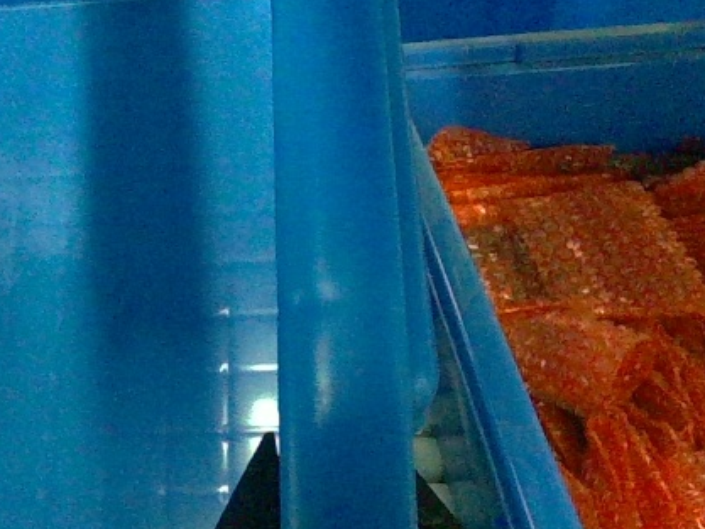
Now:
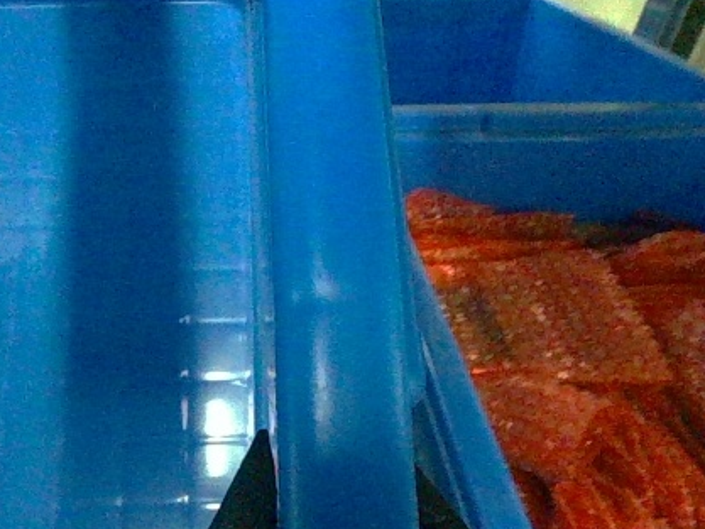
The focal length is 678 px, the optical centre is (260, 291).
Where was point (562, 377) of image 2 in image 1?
[599, 313]
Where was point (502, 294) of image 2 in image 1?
[537, 231]
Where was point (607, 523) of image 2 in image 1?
[642, 456]
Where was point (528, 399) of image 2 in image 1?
[562, 336]
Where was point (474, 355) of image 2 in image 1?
[506, 294]
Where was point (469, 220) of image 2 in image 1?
[502, 157]
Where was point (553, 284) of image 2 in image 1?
[591, 219]
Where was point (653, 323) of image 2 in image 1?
[698, 254]
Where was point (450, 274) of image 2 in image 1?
[482, 213]
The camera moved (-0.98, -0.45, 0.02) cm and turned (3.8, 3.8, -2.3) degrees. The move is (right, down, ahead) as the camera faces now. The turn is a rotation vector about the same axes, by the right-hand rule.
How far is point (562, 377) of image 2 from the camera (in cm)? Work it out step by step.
Match in image 1: (599, 313)
Lens distortion: small
Without the rotation = (599, 313) rotated by (-3.8, -3.8, 2.3) degrees = (544, 369)
Parallax in x = 544 − 562 = -18 px
Pixels from centre = 544 − 260 = 284 px
Depth = (focal length × move right − pixels from centre × move ahead) / parallax = (678 × (-0.98) − 284 × 0.02) / (-18) = (-664.44 − 5.68) / (-18) = -670.12 / (-18) = 37.2 cm
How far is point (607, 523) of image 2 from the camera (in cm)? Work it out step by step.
Match in image 1: (642, 456)
Lens distortion: small
Without the rotation = (642, 456) rotated by (-3.8, -3.8, 2.3) degrees = (584, 512)
Parallax in x = 584 − 607 = -23 px
Pixels from centre = 584 − 260 = 324 px
Depth = (focal length × move right − pixels from centre × move ahead) / parallax = (678 × (-0.98) − 324 × 0.02) / (-23) = (-664.44 − 6.48) / (-23) = -670.92 / (-23) = 29.2 cm
